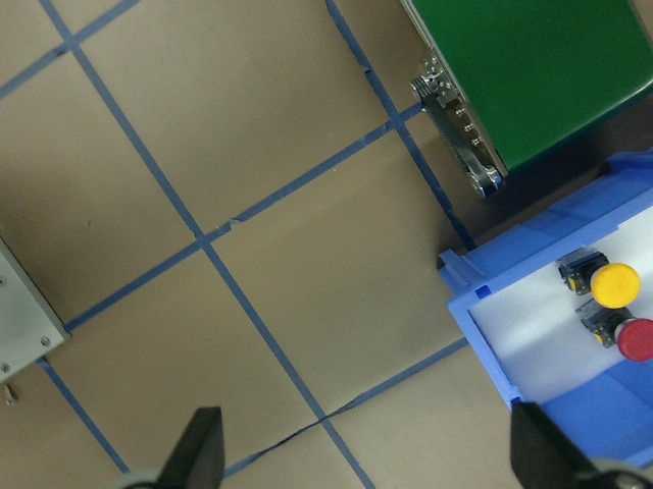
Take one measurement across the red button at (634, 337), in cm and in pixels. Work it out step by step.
Real size ~ 3.6 cm
Edges: (634, 319), (634, 361)
Size in the image = 361 - 319 = 42 px
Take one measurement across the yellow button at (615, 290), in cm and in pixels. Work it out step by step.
Real size ~ 3.8 cm
Edges: (615, 263), (615, 308)
Size in the image = 308 - 263 = 45 px
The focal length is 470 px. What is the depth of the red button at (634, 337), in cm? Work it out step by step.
Distance = focal length * real size / size in the image = 470 * 3.6 / 42 = 40.3 cm
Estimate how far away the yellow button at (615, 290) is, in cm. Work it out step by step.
Distance = focal length * real size / size in the image = 470 * 3.8 / 45 = 39.7 cm
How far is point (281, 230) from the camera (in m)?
0.50
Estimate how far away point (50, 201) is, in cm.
50.8
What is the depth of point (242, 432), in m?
0.54
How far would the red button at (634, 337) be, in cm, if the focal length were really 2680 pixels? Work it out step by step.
Distance = focal length * real size / size in the image = 2680 * 3.6 / 42 = 229.7 cm
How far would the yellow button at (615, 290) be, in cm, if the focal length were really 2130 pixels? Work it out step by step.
Distance = focal length * real size / size in the image = 2130 * 3.8 / 45 = 179.9 cm
